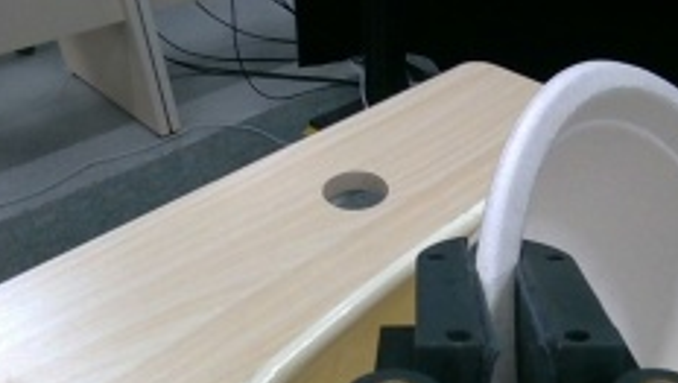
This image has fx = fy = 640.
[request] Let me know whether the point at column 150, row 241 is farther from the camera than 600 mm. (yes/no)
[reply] no
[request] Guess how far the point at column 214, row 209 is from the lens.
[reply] about 485 mm
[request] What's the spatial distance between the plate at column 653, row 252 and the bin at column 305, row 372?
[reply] about 109 mm
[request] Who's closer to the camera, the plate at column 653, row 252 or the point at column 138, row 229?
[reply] the plate at column 653, row 252
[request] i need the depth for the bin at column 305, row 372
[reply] about 174 mm
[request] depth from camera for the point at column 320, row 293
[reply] about 406 mm
